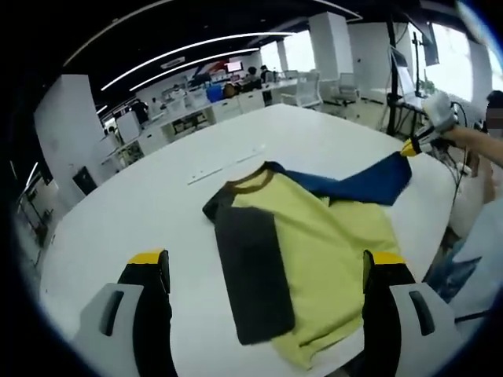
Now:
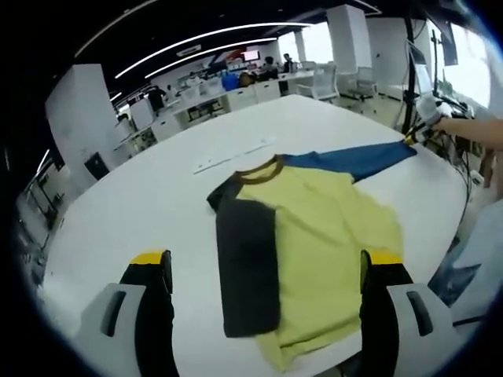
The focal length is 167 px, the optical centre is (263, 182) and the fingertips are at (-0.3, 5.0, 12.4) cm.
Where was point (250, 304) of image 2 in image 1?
[262, 308]
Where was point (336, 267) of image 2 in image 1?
[339, 265]
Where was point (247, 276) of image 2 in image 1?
[254, 280]
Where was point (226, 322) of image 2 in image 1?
[239, 329]
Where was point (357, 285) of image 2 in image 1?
[361, 285]
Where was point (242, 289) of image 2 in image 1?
[251, 294]
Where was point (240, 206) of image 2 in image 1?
[238, 213]
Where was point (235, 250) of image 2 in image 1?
[239, 256]
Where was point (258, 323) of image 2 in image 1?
[273, 326]
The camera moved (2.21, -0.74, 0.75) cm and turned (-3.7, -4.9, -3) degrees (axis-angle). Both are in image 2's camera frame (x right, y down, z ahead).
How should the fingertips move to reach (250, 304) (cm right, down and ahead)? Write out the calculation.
In image 1: (262, 308)
Lens distortion: significant, but it mostly cancels in the depth
Corrected for the turn = (262, 308) rotated by (3.7, 4.9, 3) degrees = (270, 292)
Parallax in x = 270 - 250 = 20 px
Pixels from centre = 270 - 263 = 7 px
Depth = (focal length * move right - pixels from centre * move ahead) / parallax = (167 * 2.21 - 7 * 0.75) / 20 = (369.07 - 5.25) / 20 = 363.82 / 20 = 18.2 cm
Right of the camera ~ -1.7 cm
Down from the camera ~ 16.7 cm
From the fingertips = (right, down, depth) - fingertips = (-1.7, 16.7, 18.2) - (-0.3, 5.0, 12.4) = (-1.4, 11.7, 5.8) cm
Between the fingers? no
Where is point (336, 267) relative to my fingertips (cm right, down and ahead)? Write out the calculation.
In image 1: (339, 265)
Lens distortion: significant, but it mostly cancels in the depth
Corrected for the turn = (339, 265) rotated by (3.7, 4.9, 3) degrees = (350, 259)
Parallax in x = 350 - 336 = 14 px
Pixels from centre = 350 - 263 = 87 px
Depth = (focal length * move right - pixels from centre * move ahead) / parallax = (167 * 2.21 - 87 * 0.75) / 14 = (369.07 - 65.25) / 14 = 303.82 / 14 = 21.7 cm
Right of the camera ~ 11.5 cm
Down from the camera ~ 13.3 cm
From the fingertips = (right, down, depth) - fingertips = (11.5, 13.3, 21.7) - (-0.3, 5.0, 12.4) = (11.8, 8.3, 9.3) cm
Between the fingers? no
